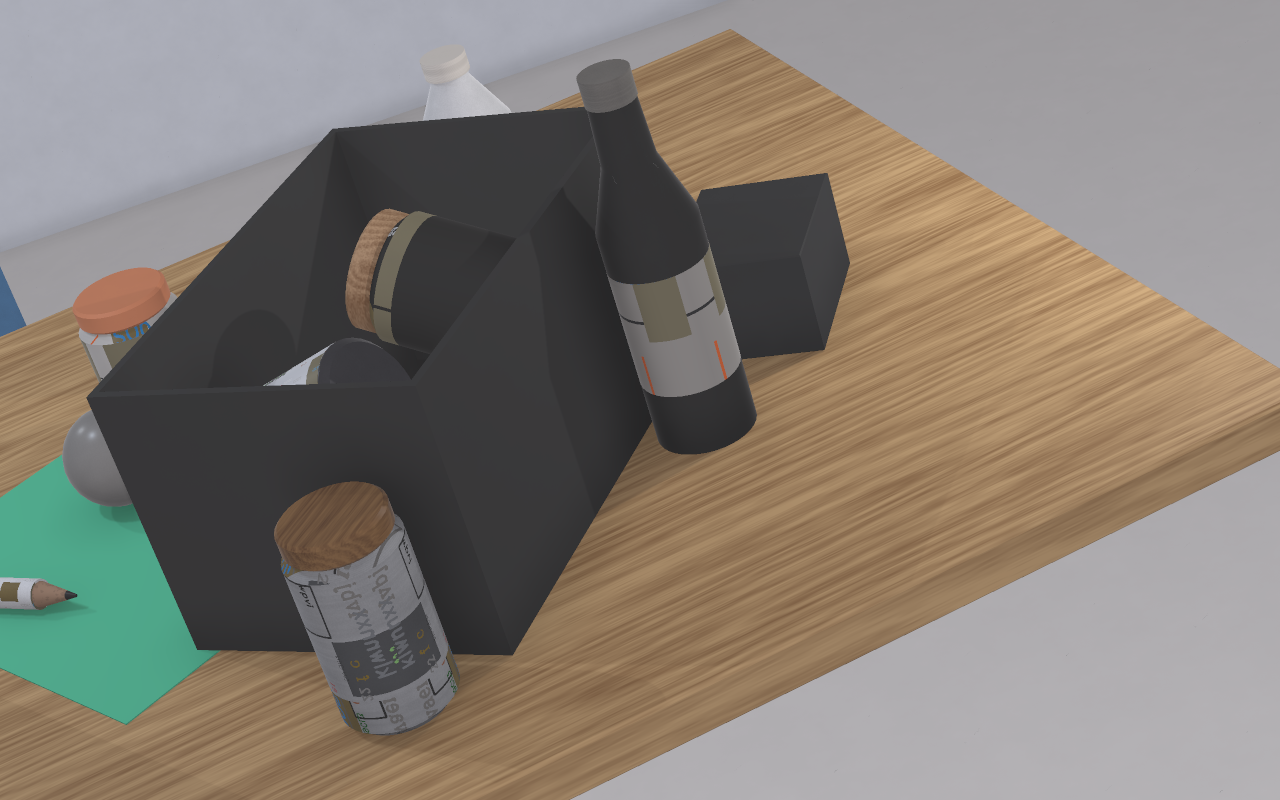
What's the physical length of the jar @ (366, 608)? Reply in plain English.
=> Taking its longest dimension, the jar @ (366, 608) measures about 13 cm.
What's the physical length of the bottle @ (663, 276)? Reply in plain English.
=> Taking its longest dimension, the bottle @ (663, 276) measures about 24 cm.
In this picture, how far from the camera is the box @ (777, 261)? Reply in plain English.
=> Along the camera's viewing axis, the box @ (777, 261) is 147 cm out.
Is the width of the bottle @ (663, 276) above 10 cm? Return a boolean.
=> false
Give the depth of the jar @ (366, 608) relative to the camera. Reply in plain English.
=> The estimated depth of the jar @ (366, 608) from the camera is 123 cm.
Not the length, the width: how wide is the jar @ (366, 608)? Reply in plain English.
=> Measured across, the jar @ (366, 608) comes to 6 cm.
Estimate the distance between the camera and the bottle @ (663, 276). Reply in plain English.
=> The z-distance from the camera to the bottle @ (663, 276) is 137 cm.
